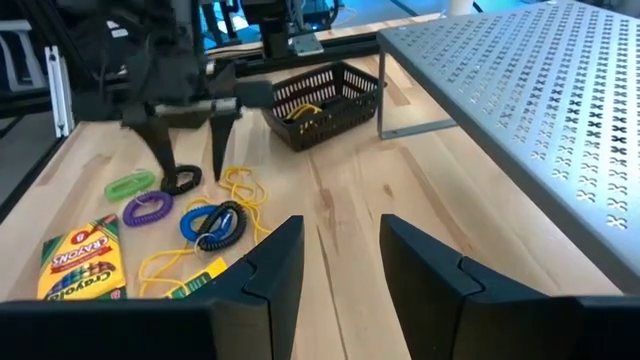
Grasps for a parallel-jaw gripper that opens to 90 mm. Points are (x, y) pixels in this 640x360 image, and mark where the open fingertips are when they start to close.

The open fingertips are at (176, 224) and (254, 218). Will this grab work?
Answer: Yes

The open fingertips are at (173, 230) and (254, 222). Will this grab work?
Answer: Yes

